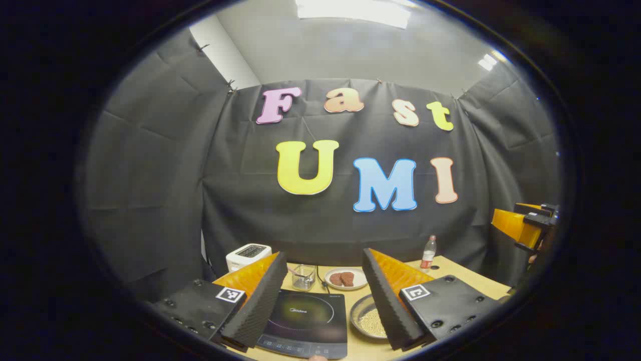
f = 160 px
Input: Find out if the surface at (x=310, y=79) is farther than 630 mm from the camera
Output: Yep.
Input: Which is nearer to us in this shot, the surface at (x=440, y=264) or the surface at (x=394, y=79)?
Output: surface at (x=440, y=264)
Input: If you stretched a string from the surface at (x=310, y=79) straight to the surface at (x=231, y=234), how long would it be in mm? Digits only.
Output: 1457
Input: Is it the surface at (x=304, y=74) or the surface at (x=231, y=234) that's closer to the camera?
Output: surface at (x=231, y=234)
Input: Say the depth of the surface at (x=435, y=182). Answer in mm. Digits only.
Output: 831
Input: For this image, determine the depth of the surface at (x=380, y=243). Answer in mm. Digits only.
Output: 800
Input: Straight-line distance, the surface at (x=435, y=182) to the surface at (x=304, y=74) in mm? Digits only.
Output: 2790
